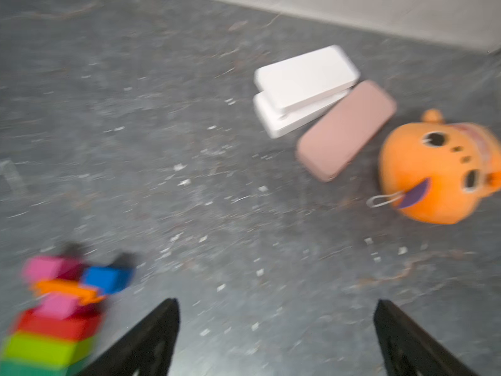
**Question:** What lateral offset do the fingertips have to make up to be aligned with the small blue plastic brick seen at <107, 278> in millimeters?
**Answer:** 196 millimeters left.

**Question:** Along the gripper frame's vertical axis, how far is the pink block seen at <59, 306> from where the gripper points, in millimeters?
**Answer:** 119 millimeters down.

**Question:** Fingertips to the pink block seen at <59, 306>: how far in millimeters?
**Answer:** 282 millimeters.

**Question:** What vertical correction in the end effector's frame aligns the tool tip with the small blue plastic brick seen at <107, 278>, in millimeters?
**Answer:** 101 millimeters down.

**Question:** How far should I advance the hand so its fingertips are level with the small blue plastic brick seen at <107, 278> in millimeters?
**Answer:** 104 millimeters.

